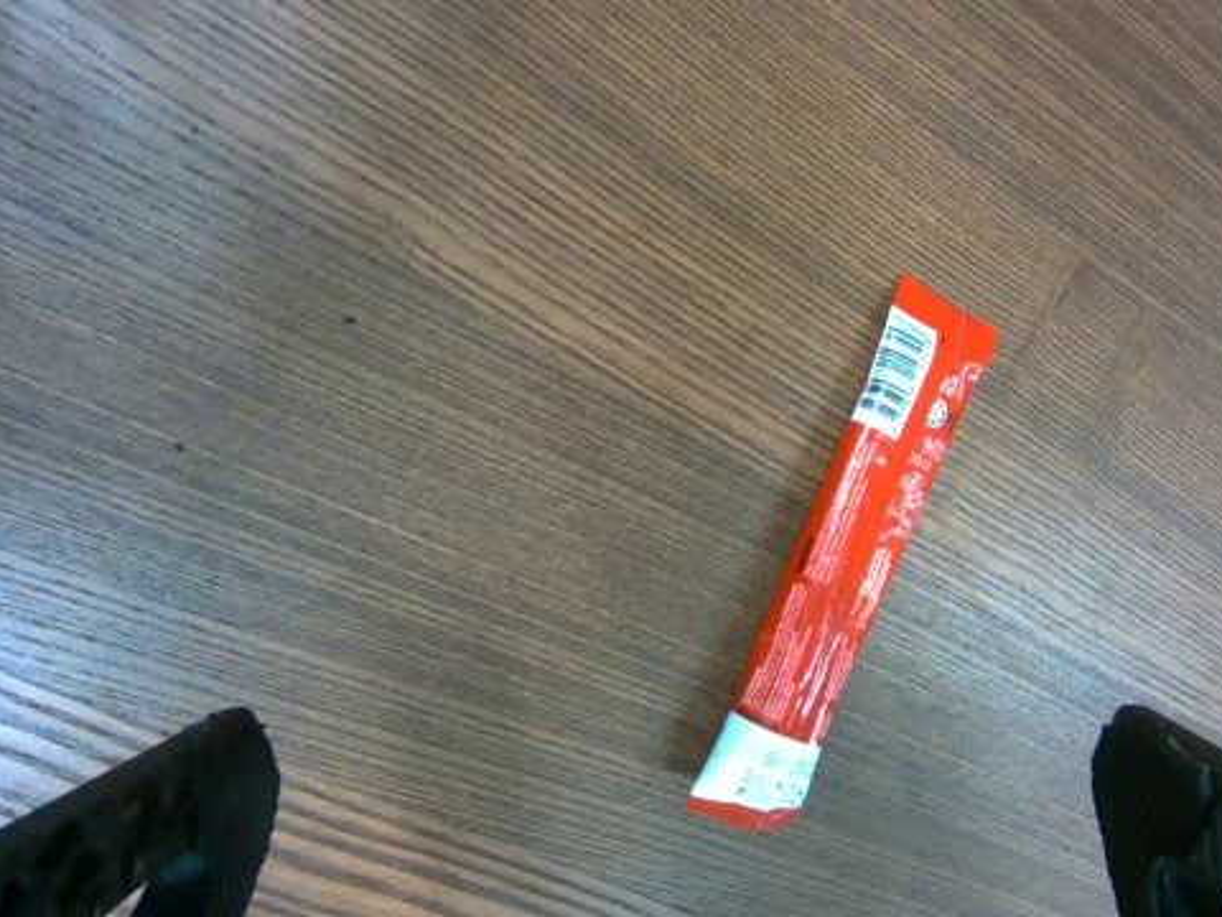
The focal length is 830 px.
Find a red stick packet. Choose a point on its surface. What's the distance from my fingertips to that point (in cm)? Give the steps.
Where the fingertips would meet: pixel (683, 752), depth ≈ 9.5 cm
Red stick packet: pixel (938, 342), depth ≈ 22.9 cm
Ahead = object depth - fingertip depth = 22.9 - 9.5 = 13.4 cm
Right of the fingertips ≈ 6.9 cm
Down from the fingertips ≈ -6.6 cm
Distance = √(ahead² + right² + down²) = √(13.4² + 6.9² + (-6.6)²) = 16.5 cm
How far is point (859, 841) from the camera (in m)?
0.249
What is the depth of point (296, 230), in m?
0.182
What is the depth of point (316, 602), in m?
0.195
